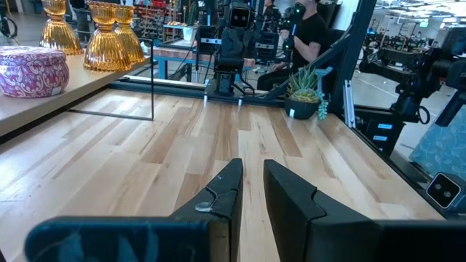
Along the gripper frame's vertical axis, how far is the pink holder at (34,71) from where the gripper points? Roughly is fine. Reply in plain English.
Should be 36 millimetres up.
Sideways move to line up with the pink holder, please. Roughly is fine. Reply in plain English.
190 millimetres left, approximately.
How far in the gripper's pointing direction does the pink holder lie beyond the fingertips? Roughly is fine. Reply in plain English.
118 millimetres or so.
